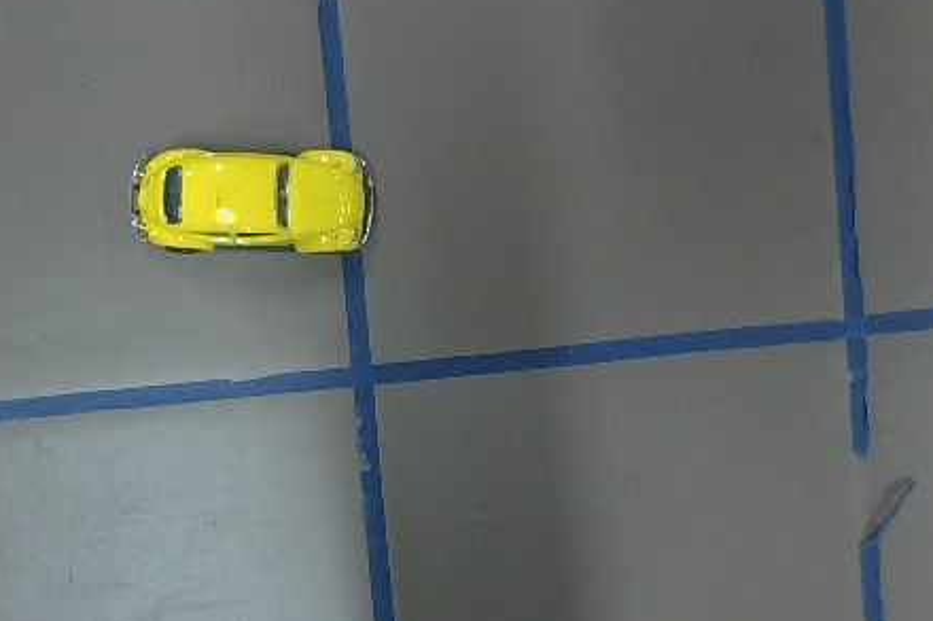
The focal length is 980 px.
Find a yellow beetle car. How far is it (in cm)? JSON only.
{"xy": [198, 198], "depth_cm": 45.1}
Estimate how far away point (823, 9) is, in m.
0.472
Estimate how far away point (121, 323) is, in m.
0.480
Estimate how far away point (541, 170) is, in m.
0.476
